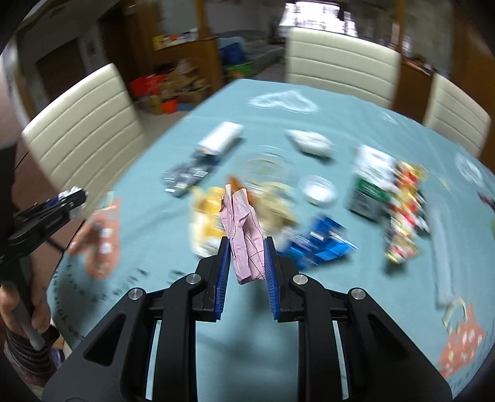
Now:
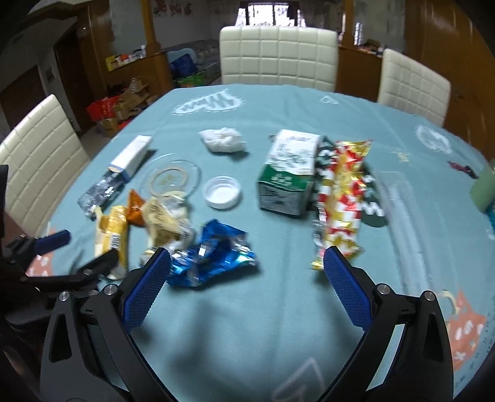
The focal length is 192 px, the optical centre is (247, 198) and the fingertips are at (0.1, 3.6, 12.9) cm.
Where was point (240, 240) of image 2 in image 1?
[340, 233]
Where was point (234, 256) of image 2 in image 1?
[339, 246]
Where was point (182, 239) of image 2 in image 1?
[294, 226]
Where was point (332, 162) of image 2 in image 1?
[398, 180]
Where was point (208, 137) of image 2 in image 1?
[299, 137]
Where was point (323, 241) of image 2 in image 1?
[392, 242]
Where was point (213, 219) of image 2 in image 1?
[322, 214]
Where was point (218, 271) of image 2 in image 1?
[331, 256]
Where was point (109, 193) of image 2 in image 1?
[202, 174]
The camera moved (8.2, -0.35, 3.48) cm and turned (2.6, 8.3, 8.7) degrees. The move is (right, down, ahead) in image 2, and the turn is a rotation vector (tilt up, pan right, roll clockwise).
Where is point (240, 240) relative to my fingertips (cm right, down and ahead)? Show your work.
In image 1: (340, 233)
Lens distortion: too large to triangulate
Estimated depth ≈ 16.1 cm
Right of the camera = (x − centre x) × depth / focal length = (240 − 247) × 16.1 / 192 = -0.6 cm
Down from the camera = (y − centre y) × depth / focal length = (240 − 198) × 16.1 / 192 = 3.5 cm
Offset = (right, down, depth) − fingertips = (-0.6, 3.5, 16.1) − (0.1, 3.6, 12.9) = (-0.7, -0.1, 3.2) cm
Between the fingers? no
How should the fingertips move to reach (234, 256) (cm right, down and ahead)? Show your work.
In image 1: (339, 246)
Lens distortion: too large to triangulate
Estimated depth ≈ 14.7 cm
Right of the camera ≈ -1.0 cm
Down from the camera ≈ 4.6 cm
Offset = (right, down, depth) − fingertips = (-1.0, 4.6, 14.7) − (0.1, 3.6, 12.9) = (-1.1, 1.0, 1.8) cm
Between the fingers? maybe
